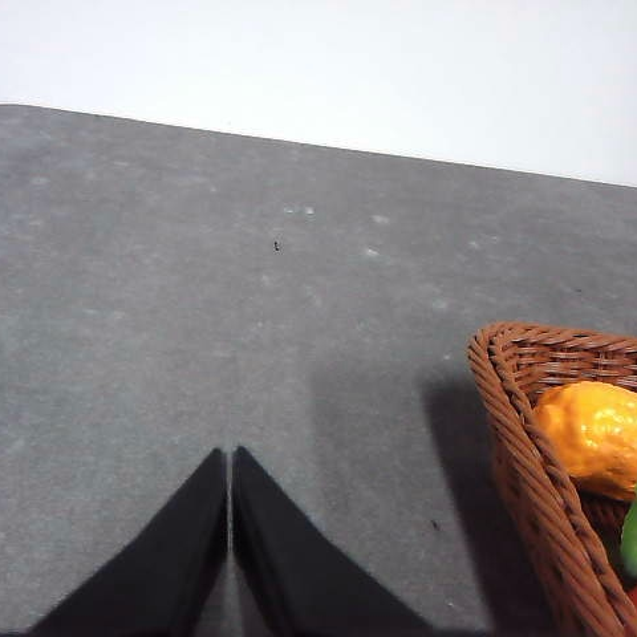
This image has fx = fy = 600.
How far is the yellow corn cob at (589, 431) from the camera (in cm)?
25.3
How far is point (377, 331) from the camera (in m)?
0.398
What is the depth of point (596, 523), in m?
0.263
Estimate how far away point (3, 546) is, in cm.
23.5
